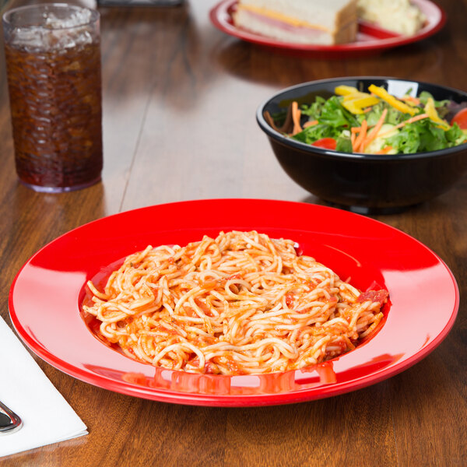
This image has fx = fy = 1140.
I need the length of the dark soda drink. [cm]
Answer: around 13.8 cm
I'm curious how wide the dark soda drink is. [cm]
Answer: around 6.7 cm
To grasp the yellow bell pepper strip at x=391, y=100, what opening width is needed (cm)?
Answer: around 0.7 cm
What is the distance between the camera and the dark soda drink (cm)?
Answer: around 83.9 cm
Range to the yellow bell pepper strip at x=391, y=100 (cm)?
Answer: around 88.2 cm
